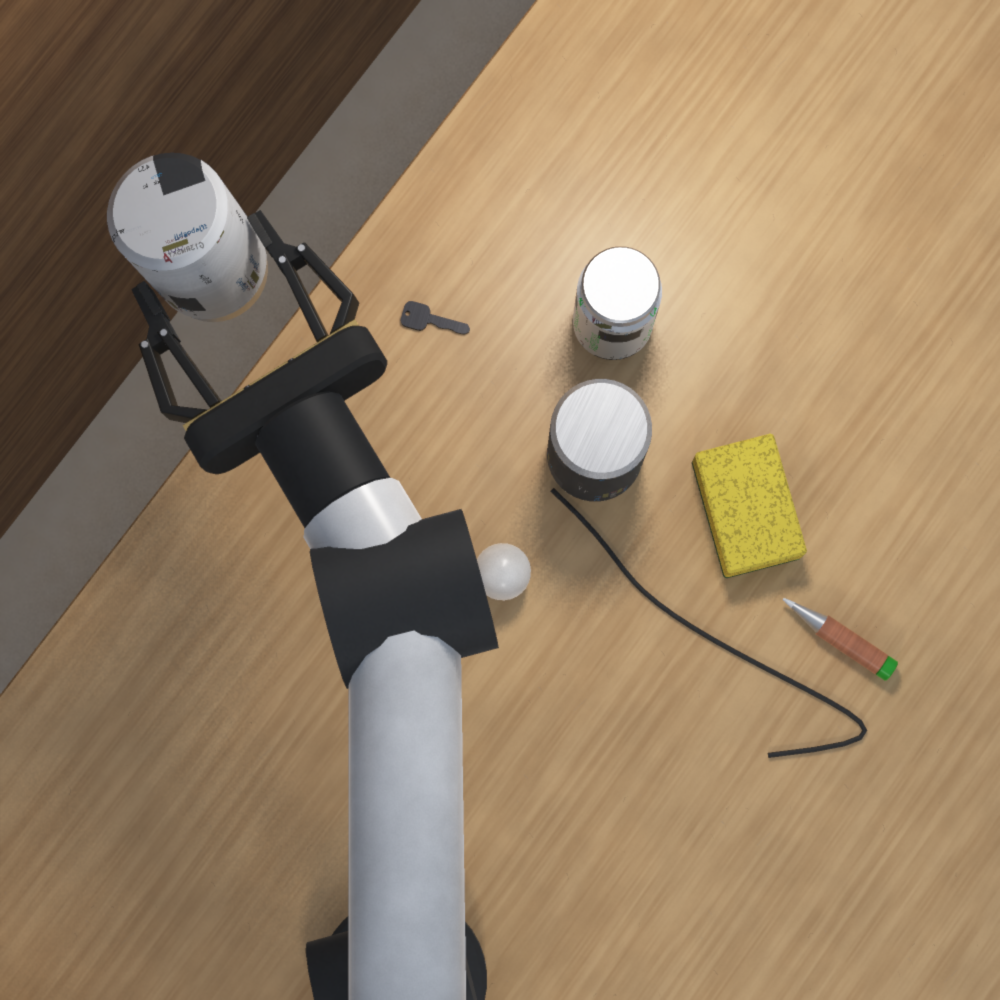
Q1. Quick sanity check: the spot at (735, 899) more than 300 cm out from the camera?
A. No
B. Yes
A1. A. No

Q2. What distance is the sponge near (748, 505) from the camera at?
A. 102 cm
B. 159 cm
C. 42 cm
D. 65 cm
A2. B. 159 cm

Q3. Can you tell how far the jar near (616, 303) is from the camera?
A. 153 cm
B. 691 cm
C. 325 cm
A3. A. 153 cm

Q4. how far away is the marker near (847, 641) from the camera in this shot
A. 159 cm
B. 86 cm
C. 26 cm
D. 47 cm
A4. A. 159 cm

